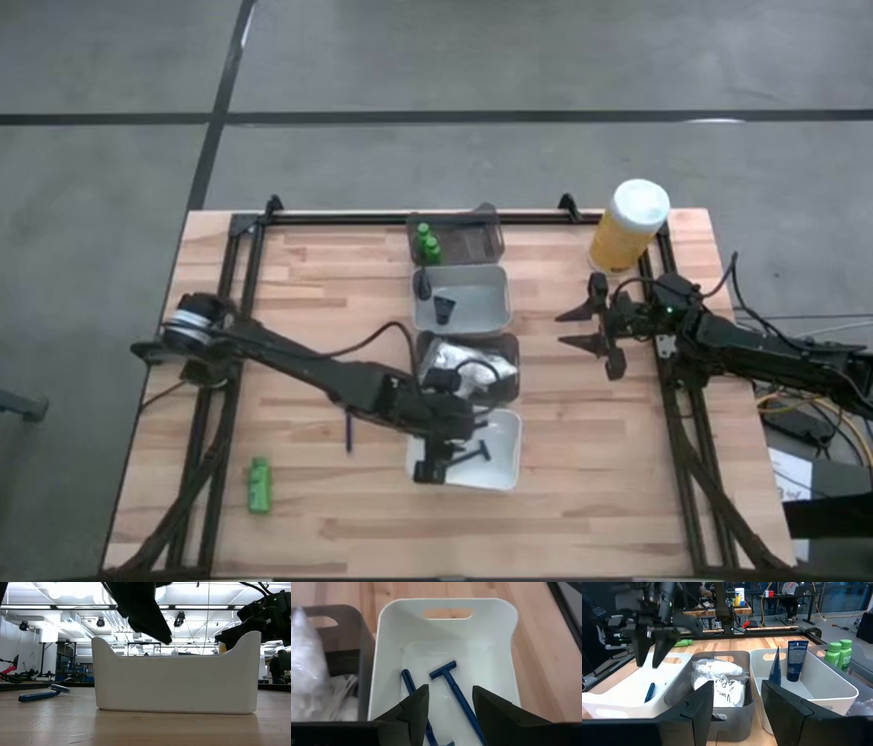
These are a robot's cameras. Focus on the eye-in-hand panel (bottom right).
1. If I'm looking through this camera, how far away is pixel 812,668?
12.7 in
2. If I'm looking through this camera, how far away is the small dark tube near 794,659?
13.7 in
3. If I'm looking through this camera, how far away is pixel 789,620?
151.2 in
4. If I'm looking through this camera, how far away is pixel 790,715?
2.7 in
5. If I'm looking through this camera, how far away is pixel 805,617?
169.7 in
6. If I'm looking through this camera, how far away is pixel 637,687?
14.1 in
